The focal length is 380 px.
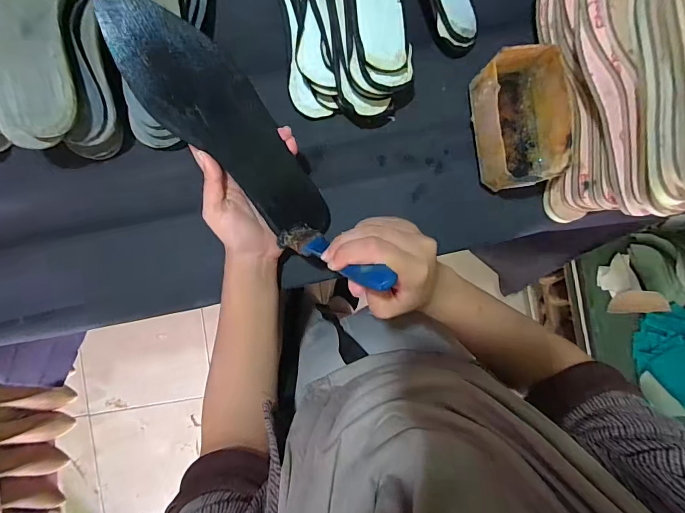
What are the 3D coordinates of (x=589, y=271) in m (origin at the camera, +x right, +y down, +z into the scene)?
(0.461, 0.028, 0.716)

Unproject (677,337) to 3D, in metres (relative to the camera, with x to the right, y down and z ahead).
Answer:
(0.618, 0.149, 0.709)

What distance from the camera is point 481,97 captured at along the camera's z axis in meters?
0.39

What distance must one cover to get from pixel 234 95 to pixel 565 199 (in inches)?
13.89

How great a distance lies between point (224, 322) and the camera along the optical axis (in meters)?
0.38

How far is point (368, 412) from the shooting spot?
0.912 ft

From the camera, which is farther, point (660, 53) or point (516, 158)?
point (516, 158)

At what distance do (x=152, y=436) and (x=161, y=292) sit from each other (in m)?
0.90

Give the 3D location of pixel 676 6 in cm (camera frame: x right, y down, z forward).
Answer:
(25.4, -19.0, 29.4)

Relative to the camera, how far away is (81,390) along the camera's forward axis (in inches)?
49.12

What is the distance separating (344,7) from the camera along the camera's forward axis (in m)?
0.35

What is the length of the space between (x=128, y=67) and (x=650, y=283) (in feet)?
2.88

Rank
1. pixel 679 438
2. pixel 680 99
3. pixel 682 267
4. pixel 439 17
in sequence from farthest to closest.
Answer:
pixel 682 267 → pixel 439 17 → pixel 680 99 → pixel 679 438

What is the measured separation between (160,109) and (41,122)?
11.1 cm

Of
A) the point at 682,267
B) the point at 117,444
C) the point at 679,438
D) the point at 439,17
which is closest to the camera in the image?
the point at 679,438

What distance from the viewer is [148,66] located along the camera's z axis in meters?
0.29

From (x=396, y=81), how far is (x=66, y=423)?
1171mm

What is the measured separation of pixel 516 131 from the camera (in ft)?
1.37

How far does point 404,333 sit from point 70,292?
50.8cm

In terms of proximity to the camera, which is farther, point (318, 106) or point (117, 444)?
point (117, 444)

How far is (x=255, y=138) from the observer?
1.089 feet

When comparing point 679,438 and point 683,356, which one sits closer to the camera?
point 679,438

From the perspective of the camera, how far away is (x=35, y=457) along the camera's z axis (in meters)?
0.99
